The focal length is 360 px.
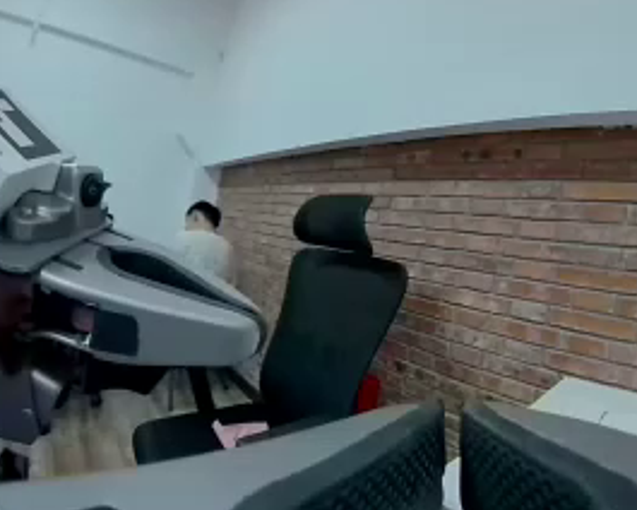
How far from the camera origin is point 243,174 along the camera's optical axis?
259.9 centimetres

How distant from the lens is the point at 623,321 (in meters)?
0.677

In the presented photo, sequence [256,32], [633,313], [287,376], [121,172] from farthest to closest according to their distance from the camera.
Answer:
[121,172], [256,32], [287,376], [633,313]

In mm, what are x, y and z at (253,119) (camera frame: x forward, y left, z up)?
(2232, 426, 816)

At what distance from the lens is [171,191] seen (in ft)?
9.645

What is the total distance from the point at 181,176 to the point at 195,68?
89.9cm

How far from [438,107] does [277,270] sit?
130.6 centimetres

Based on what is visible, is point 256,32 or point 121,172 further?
point 121,172

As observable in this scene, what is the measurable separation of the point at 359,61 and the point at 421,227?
0.769 meters

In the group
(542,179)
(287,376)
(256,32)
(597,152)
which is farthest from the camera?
(256,32)

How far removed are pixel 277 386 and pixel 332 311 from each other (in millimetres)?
326

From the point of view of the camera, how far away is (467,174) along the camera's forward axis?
43.46 inches

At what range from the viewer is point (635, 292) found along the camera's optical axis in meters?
0.656

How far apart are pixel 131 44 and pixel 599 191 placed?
330.9cm

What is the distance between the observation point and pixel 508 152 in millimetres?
980

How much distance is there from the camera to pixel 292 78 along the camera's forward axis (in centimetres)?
189.4

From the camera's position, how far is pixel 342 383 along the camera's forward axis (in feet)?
3.384

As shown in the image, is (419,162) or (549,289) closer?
(549,289)

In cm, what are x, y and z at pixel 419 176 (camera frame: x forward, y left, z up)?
(127.9, -36.0, 28.7)

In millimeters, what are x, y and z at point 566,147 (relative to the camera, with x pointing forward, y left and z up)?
(821, -676, 301)

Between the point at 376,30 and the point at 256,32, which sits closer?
the point at 376,30

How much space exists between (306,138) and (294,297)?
774 millimetres

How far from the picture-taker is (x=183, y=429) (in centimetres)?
108.1
